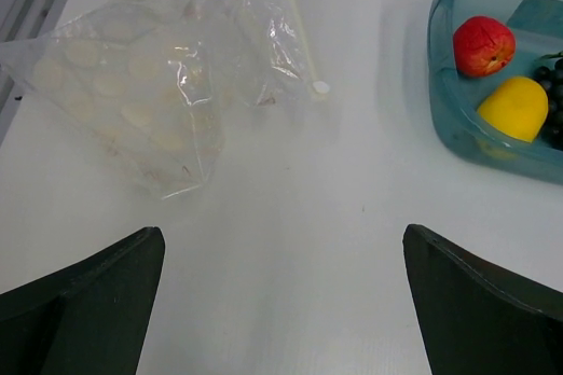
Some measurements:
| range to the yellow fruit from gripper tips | 39.2 centimeters |
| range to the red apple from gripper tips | 42.9 centimeters |
